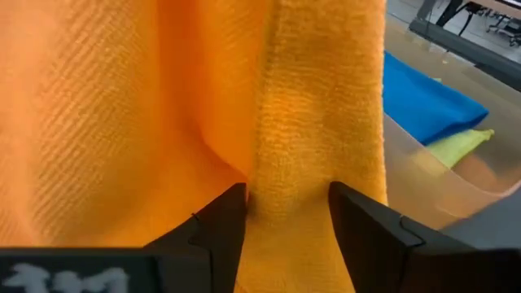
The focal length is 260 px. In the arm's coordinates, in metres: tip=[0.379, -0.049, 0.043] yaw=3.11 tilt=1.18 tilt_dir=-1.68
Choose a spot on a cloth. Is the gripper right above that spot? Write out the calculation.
Cloth: at (122, 167)
Spot straight below the gripper: (286, 192)
Gap right in the image ≈ -0.065 m
Gap up in the image ≈ 0.001 m
Image right, in the arm's axes = (cos(yaw), sin(yaw)) = (cos(3.11), sin(3.11)) = (-1.000, 0.032)
Image up, in the arm's axes = (-sin(yaw), cos(yaw)) = (-0.032, -1.000)
Move = gap right × image right + gap up × image up = -0.065 × (-1.000, 0.032) + 0.001 × (-0.032, -1.000) = (0.065, -0.003) m
New position = tip + move = (0.379, -0.049) + (0.065, -0.003) = (0.444, -0.052) m
Length of the move = √(0.065² + (-0.003)²) = 0.065 m
Lined up (within 0.02 m)? 0.065 ≥ 0.02, so no
